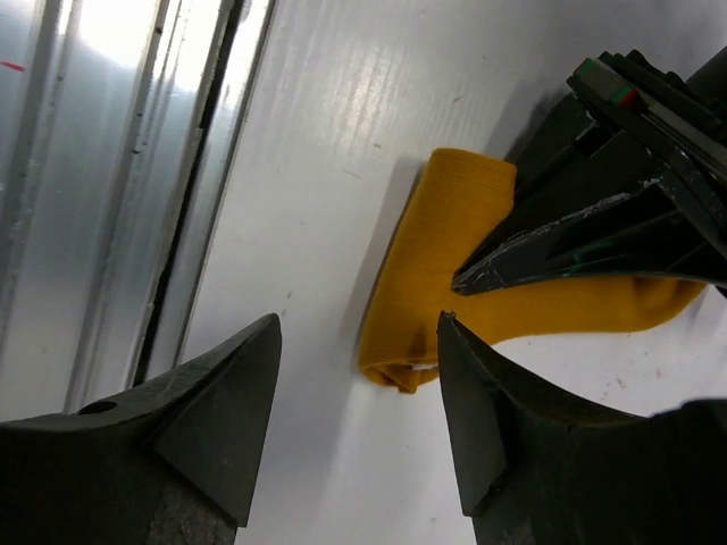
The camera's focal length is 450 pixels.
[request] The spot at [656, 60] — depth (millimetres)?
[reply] 206 mm
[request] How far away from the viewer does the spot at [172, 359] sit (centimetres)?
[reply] 17.1 cm
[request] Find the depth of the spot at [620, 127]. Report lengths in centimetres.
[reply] 14.3 cm
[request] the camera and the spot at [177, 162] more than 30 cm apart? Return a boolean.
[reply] false
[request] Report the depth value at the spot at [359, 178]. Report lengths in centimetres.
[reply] 17.8 cm
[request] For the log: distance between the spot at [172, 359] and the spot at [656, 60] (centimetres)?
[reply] 25.0 cm
